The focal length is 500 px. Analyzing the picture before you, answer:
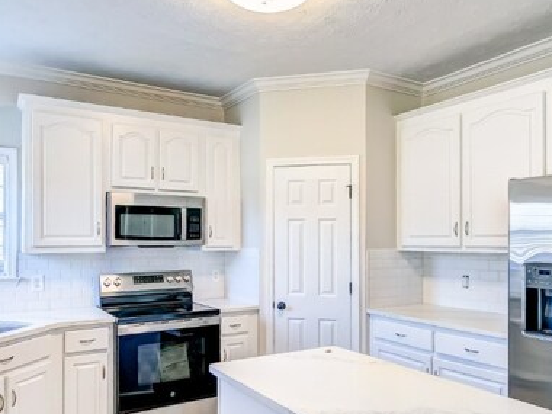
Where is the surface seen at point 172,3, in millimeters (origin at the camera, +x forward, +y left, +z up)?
(2650, 540, 1050)

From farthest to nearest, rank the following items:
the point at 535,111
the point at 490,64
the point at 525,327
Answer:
the point at 490,64 → the point at 535,111 → the point at 525,327

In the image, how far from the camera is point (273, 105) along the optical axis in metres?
3.82

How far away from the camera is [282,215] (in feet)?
12.2

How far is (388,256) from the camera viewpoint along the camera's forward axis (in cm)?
372

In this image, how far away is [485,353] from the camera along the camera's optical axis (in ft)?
9.08

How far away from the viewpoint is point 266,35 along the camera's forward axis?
10.0 ft

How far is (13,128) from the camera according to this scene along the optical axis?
351cm

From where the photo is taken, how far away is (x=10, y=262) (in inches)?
135

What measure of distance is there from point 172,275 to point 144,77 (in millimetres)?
1519

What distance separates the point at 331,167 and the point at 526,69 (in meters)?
1.43

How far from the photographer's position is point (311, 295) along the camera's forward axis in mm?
3639

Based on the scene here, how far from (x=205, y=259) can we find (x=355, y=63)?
194 centimetres

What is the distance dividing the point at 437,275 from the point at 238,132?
76.3 inches

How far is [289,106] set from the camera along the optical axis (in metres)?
3.80

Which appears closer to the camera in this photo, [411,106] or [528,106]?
[528,106]

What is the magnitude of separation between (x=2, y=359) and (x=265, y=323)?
1.76m

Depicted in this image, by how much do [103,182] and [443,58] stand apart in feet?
8.19

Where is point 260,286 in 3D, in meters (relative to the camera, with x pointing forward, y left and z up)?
(3.73, 0.12, -0.61)

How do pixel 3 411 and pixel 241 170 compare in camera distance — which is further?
pixel 241 170

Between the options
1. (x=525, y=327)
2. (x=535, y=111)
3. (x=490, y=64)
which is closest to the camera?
(x=525, y=327)

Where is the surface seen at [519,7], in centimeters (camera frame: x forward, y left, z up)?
(273, -130, 106)

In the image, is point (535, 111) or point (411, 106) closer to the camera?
point (535, 111)
